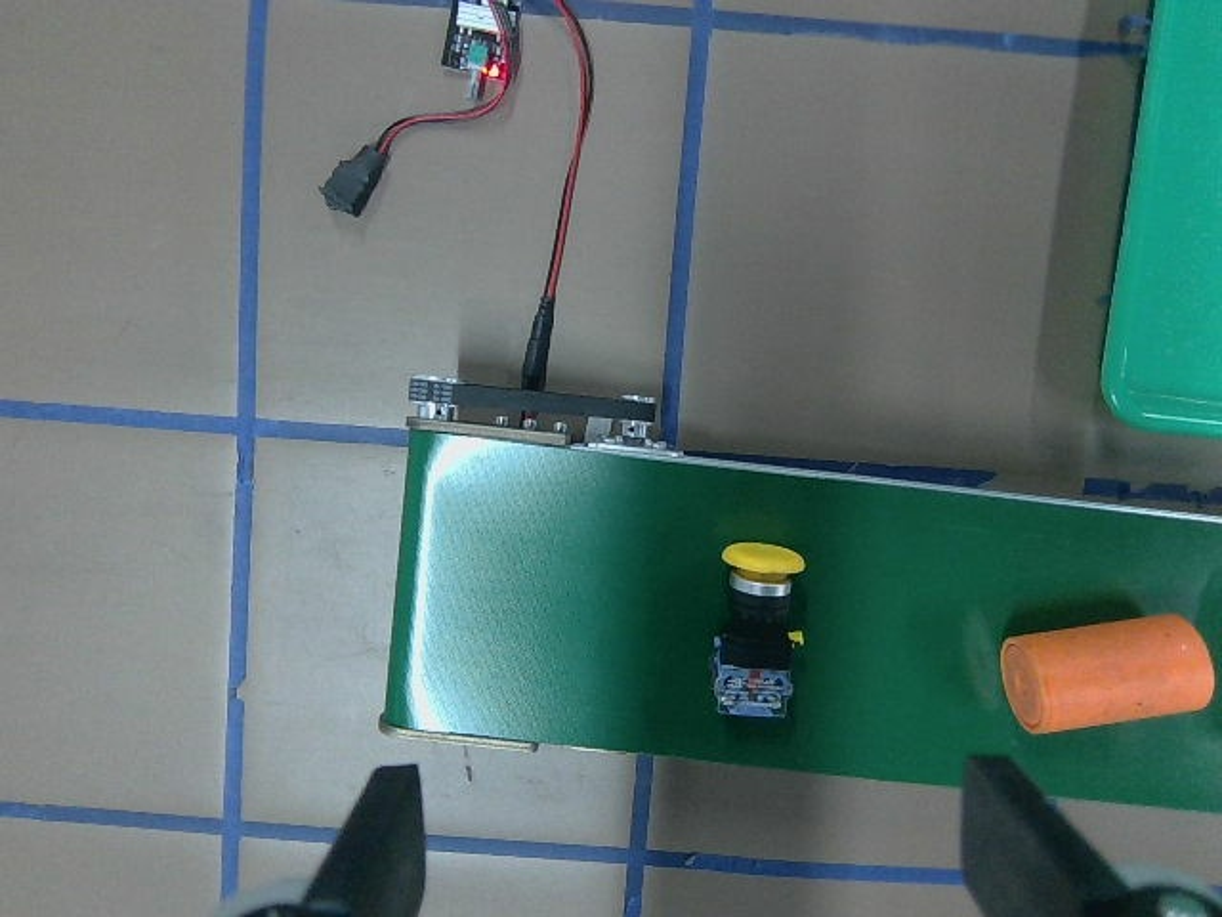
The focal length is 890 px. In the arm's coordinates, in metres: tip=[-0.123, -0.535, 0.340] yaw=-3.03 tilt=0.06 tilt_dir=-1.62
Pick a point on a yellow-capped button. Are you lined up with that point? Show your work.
Yellow-capped button: pixel (757, 562)
Spot straight below the gripper: (641, 549)
Gap right in the image: about 0.056 m
Gap up in the image: about -0.006 m
Image right, in the arm's axes = (cos(yaw), sin(yaw)) = (cos(-3.03), sin(-3.03)) = (-0.994, -0.111)
Image up, in the arm's axes = (-sin(yaw), cos(yaw)) = (0.111, -0.994)
Move = gap right * image right + gap up * image up = 0.056 * (-0.994, -0.111) + (-0.006) * (0.111, -0.994) = (-0.056, 0.000) m
New position = tip + move = (-0.123, -0.535) + (-0.056, 0.000) = (-0.179, -0.535) m
Length of the move = sqrt((-0.056)^2 + 0.000^2) = 0.056 m
Lined up (within 0.02 m)? 0.056 >= 0.02, so no
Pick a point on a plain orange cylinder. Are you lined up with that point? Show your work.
Plain orange cylinder: pixel (1142, 667)
Spot straight below the gripper: (641, 549)
Gap right in the image: about 0.234 m
Gap up in the image: about -0.058 m
Image right, in the arm's axes = (cos(yaw), sin(yaw)) = (cos(-3.03), sin(-3.03)) = (-0.994, -0.111)
Image up, in the arm's axes = (-sin(yaw), cos(yaw)) = (0.111, -0.994)
Move = gap right * image right + gap up * image up = 0.234 * (-0.994, -0.111) + (-0.058) * (0.111, -0.994) = (-0.239, 0.032) m
New position = tip + move = (-0.123, -0.535) + (-0.239, 0.032) = (-0.362, -0.503) m
Length of the move = sqrt((-0.239)^2 + 0.032^2) = 0.241 m
Lined up (within 0.02 m)? 0.241 >= 0.02, so no
